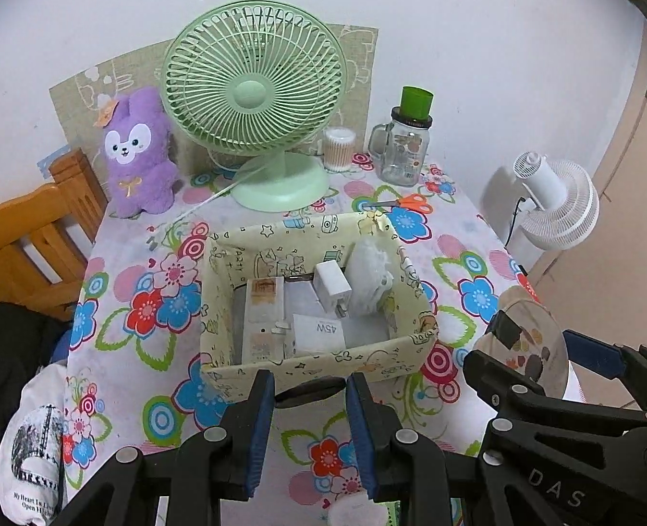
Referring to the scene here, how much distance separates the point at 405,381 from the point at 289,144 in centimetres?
32.9

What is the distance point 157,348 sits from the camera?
302 mm

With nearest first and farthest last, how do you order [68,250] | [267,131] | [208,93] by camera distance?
[208,93], [267,131], [68,250]

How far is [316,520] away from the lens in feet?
0.646

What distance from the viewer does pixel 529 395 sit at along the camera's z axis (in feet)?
0.271

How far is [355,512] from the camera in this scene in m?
0.185

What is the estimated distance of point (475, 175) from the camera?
759 millimetres

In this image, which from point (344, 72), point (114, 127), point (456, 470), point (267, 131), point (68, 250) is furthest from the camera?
point (68, 250)

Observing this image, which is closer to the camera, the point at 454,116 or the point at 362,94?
the point at 362,94

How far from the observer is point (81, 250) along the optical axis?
54.7cm

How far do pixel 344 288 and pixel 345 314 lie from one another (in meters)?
0.036

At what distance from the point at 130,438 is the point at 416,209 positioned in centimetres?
53.6

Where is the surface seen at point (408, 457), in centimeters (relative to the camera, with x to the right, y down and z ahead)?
(2.3, 4.8, 6.1)

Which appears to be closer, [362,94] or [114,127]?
[114,127]

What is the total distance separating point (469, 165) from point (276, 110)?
2.080ft

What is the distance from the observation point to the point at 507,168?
2.507 feet

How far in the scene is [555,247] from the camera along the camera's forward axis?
62.2 cm

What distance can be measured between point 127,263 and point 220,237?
21.7 cm

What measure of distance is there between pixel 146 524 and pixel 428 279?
40.3 cm

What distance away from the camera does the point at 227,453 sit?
63 mm

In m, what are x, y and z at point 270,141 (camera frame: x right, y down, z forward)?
(-0.064, -0.154, 0.345)

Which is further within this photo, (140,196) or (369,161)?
(369,161)

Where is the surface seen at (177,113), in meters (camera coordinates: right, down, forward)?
(-0.174, -0.192, 0.299)
